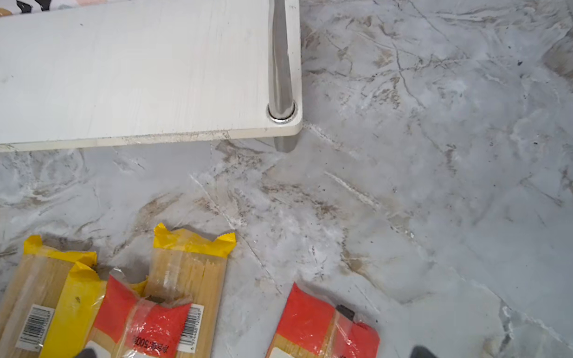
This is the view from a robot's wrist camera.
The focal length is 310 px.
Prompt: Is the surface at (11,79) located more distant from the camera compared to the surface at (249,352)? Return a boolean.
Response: true

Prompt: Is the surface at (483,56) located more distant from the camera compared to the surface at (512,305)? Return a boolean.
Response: true

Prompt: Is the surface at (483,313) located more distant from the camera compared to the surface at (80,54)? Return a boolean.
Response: false

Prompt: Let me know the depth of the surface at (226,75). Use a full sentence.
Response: The range from the camera to the surface at (226,75) is 33.7 cm.

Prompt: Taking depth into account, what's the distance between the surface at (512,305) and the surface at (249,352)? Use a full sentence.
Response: The actual distance between the surface at (512,305) and the surface at (249,352) is close to 24.0 cm.

